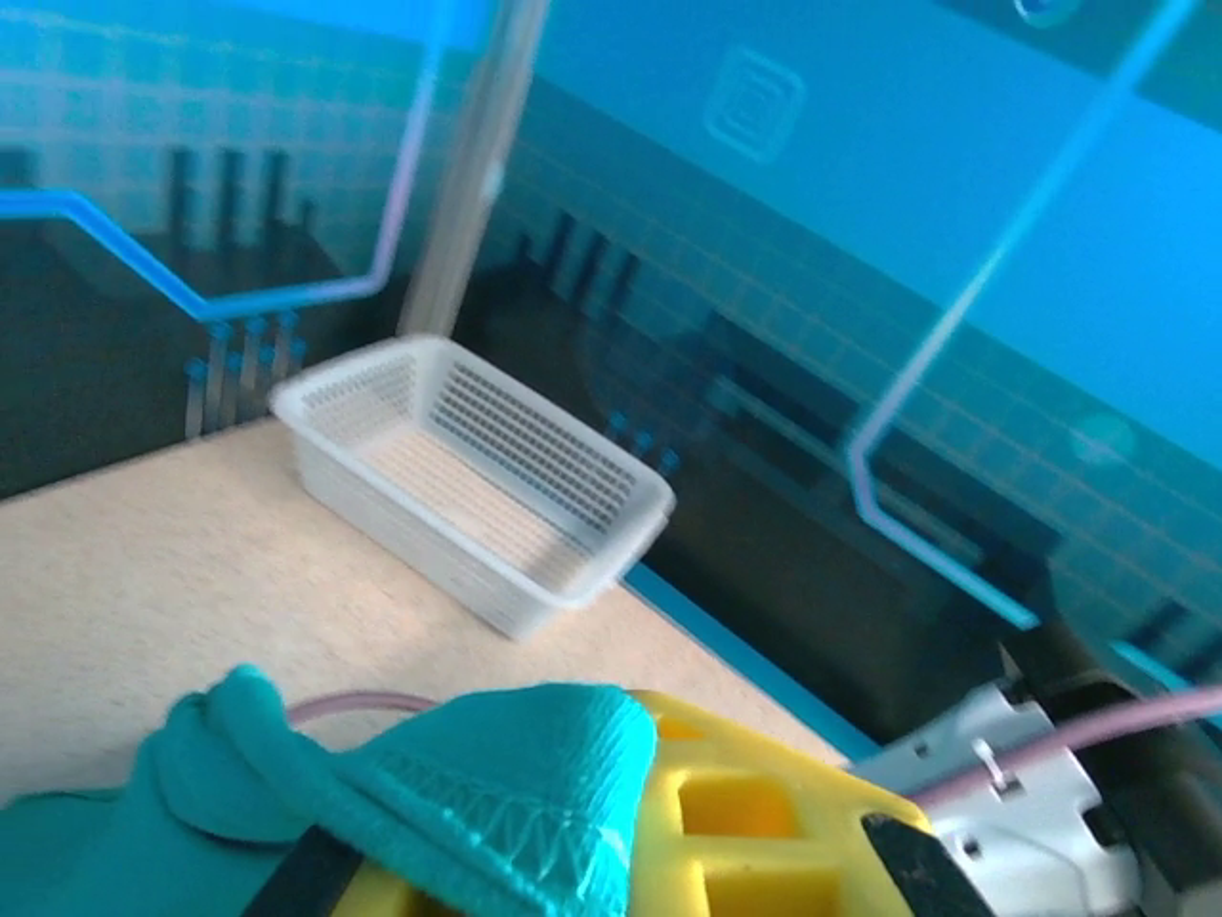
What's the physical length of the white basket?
About 35.6 cm
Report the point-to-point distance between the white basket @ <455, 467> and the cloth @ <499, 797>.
About 80.6 cm
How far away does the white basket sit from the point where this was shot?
About 85.4 cm
